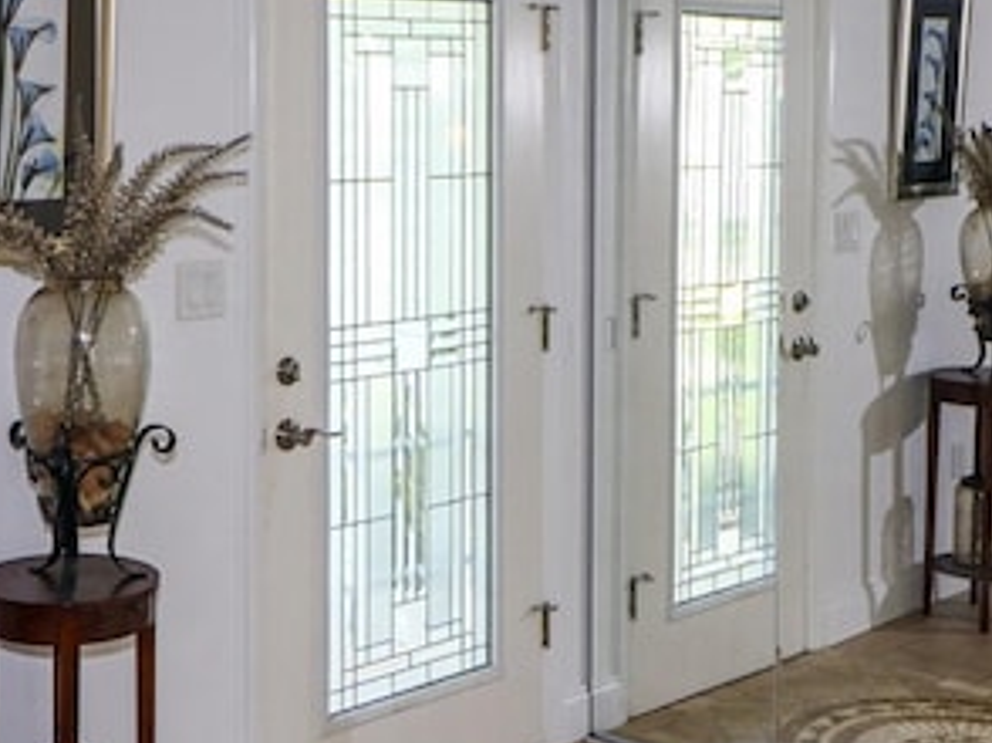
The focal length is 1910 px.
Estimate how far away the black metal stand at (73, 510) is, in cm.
329.7
